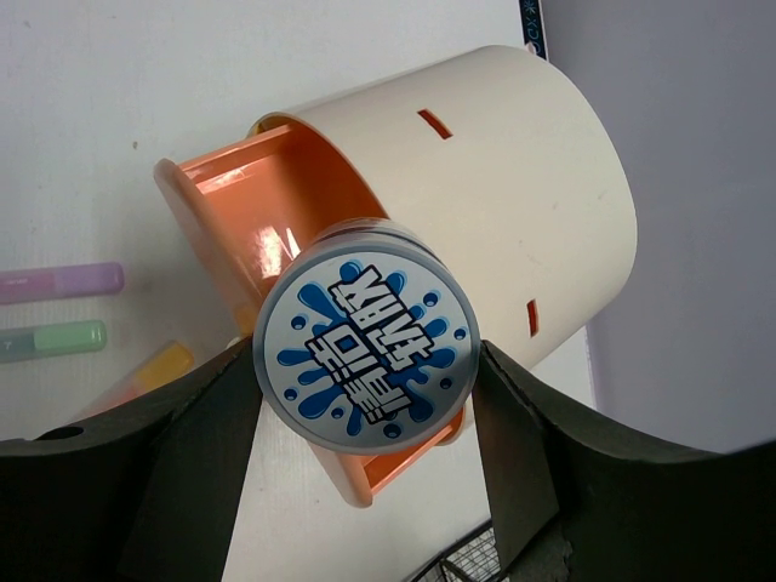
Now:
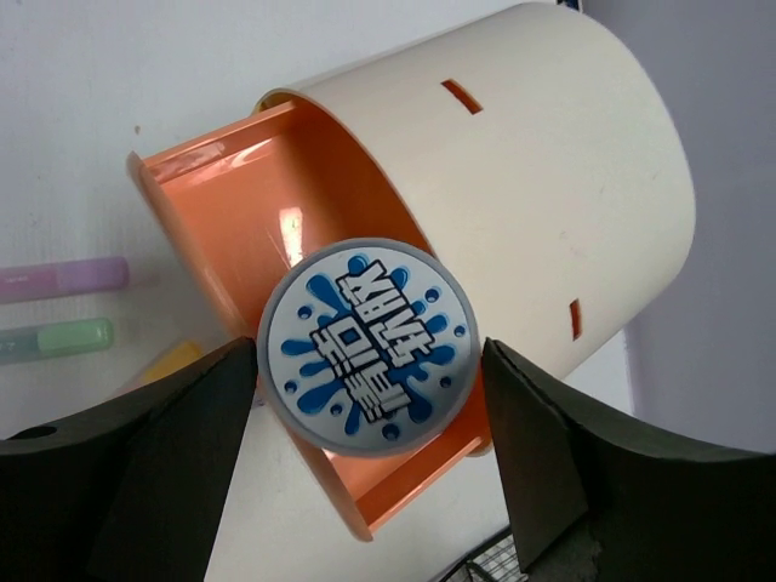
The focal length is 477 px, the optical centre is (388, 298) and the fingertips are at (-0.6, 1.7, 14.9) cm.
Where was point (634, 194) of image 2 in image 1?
[583, 211]
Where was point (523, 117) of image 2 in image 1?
[487, 142]
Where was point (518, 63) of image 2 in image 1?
[483, 97]
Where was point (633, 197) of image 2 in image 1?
[582, 213]
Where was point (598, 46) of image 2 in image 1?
[552, 85]
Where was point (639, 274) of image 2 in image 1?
[590, 280]
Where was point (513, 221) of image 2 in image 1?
[479, 231]
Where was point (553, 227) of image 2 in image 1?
[513, 238]
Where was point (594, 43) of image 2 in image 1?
[549, 81]
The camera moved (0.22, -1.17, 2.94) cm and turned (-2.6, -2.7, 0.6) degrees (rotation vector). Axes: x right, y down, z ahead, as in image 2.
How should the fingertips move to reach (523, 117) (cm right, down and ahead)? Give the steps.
Same point in image 1: (487, 142)
Lens distortion: small
Corrected for the turn = (487, 142) rotated by (2.6, 2.7, -0.6) degrees = (511, 115)
Shift in x = 511 - 523 = -12 px
Pixels from centre = 511 - 388 = 123 px
Depth = (focal length * move right - pixels from centre * move ahead) / shift = (477 * 0.22 - 123 * 2.94) / (-12) = (104.94 - 361.62) / (-12) = -256.68 / (-12) = 21.4 cm
Right of the camera = (x - centre x) * depth / focal length = (523 - 388) * 21.4 / 477 = 6.1 cm
Down from the camera = (y - centre y) * depth / focal length = (117 - 298) * 21.4 / 477 = -8.1 cm
Offset = (right, down, depth) - fingertips = (6.1, -8.1, 21.4) - (-0.6, 1.7, 14.9) = (6.7, -9.8, 6.5) cm
Between the fingers? no
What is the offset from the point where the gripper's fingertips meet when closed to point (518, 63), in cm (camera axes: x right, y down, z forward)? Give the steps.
Same point in image 1: (483, 97)
Lens distortion: small
Corrected for the turn = (483, 97) rotated by (2.6, 2.7, -0.6) degrees = (507, 68)
Shift in x = 507 - 518 = -11 px
Pixels from centre = 507 - 388 = 119 px
Depth = (focal length * move right - pixels from centre * move ahead) / shift = (477 * 0.22 - 119 * 2.94) / (-11) = (104.94 - 349.86) / (-11) = -244.92 / (-11) = 22.3 cm
Right of the camera = (x - centre x) * depth / focal length = (518 - 388) * 22.3 / 477 = 6.1 cm
Down from the camera = (y - centre y) * depth / focal length = (63 - 298) * 22.3 / 477 = -11.0 cm
Offset = (right, down, depth) - fingertips = (6.1, -11.0, 22.3) - (-0.6, 1.7, 14.9) = (6.7, -12.7, 7.4) cm
Between the fingers? no
